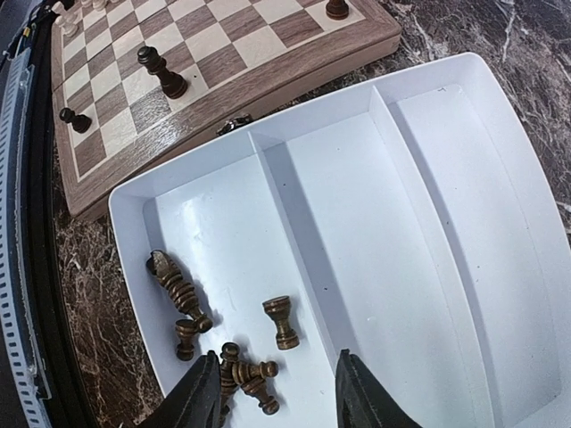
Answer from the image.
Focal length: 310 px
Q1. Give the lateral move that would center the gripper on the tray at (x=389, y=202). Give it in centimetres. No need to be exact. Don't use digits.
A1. Right seven centimetres.

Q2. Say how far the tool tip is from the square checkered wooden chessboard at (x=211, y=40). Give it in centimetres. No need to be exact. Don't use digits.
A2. Twenty-two centimetres.

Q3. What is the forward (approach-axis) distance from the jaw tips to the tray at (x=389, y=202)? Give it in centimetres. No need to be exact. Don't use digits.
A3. Eleven centimetres.

